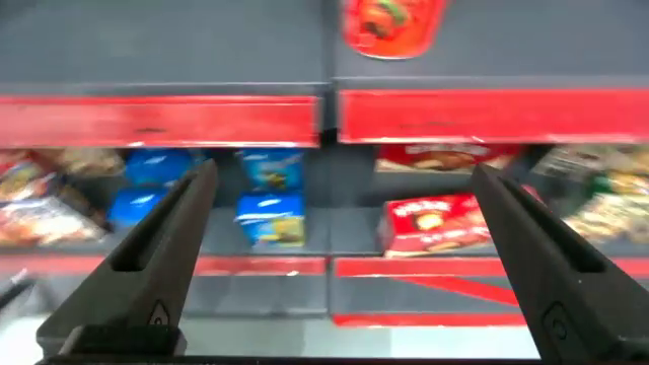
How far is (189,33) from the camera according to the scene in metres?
0.284

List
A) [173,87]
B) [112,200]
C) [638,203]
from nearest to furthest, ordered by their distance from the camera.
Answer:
1. [173,87]
2. [638,203]
3. [112,200]

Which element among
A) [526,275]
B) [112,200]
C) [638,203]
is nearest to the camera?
[526,275]

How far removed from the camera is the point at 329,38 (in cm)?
29.0

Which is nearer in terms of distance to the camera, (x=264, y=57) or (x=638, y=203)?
(x=264, y=57)

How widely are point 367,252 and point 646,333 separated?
0.529 m

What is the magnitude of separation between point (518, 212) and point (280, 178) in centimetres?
51.0

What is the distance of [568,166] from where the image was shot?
1.837 feet

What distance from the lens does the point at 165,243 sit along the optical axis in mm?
83

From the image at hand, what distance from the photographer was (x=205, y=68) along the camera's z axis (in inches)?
10.44

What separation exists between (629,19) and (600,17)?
2.2 centimetres

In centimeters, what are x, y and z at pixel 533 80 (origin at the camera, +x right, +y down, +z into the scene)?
(16.5, -7.9, 25.7)

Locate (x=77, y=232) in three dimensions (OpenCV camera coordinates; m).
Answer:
(-0.423, 0.089, 0.567)

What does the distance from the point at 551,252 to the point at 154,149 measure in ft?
1.941

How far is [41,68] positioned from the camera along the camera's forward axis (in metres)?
0.262

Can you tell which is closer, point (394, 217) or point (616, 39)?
point (616, 39)

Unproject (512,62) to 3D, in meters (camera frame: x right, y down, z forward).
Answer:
(0.154, -0.097, 0.266)

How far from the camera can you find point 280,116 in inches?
10.42

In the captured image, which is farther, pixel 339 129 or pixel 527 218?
pixel 339 129

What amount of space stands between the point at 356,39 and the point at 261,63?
0.263 feet

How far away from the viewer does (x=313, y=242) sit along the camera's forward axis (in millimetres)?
592

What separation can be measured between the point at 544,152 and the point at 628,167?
154 mm

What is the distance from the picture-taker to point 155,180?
0.550m
